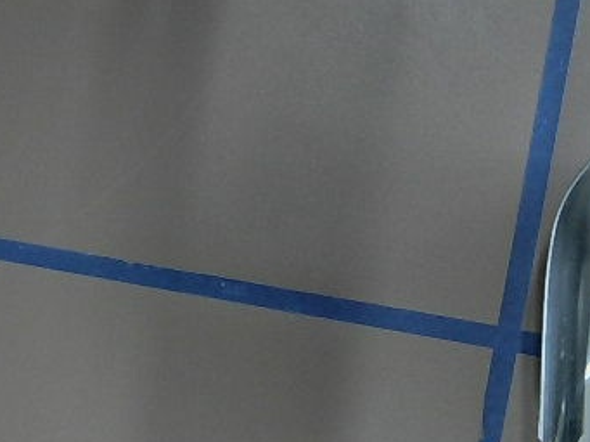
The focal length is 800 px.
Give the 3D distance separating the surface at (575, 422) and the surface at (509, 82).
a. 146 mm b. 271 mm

a

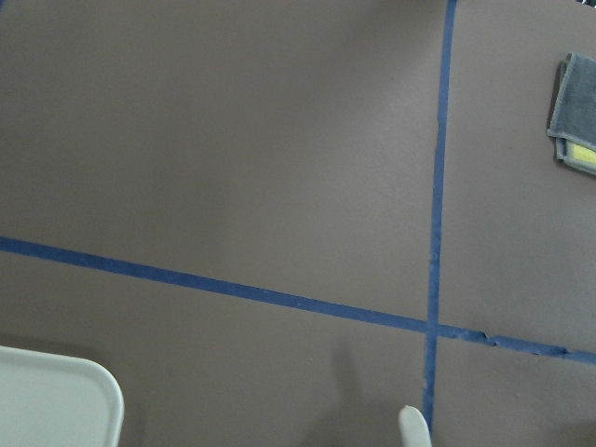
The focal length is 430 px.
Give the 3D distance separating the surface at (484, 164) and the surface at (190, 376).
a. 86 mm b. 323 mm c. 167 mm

b

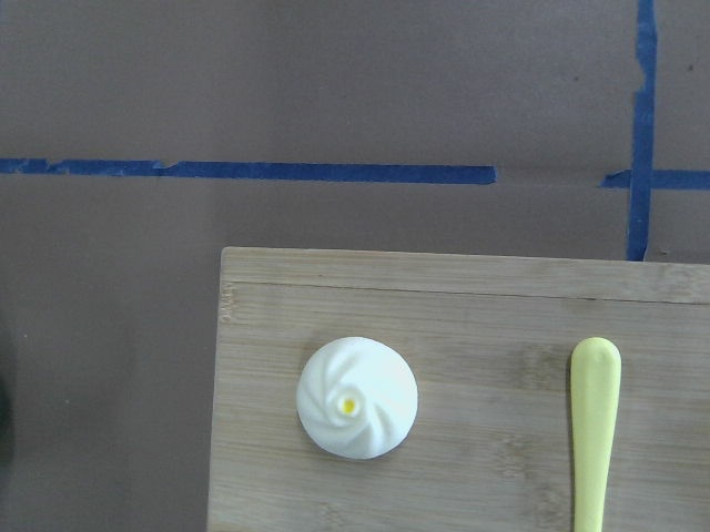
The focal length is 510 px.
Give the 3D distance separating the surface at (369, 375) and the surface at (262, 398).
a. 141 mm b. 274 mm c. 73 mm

c

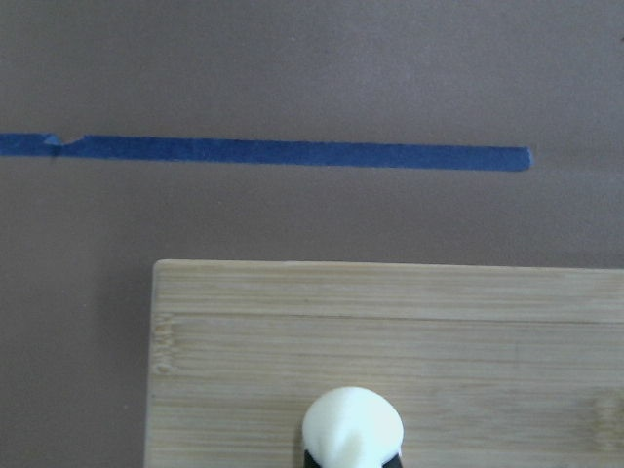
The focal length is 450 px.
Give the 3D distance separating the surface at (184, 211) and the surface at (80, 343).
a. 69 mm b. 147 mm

a

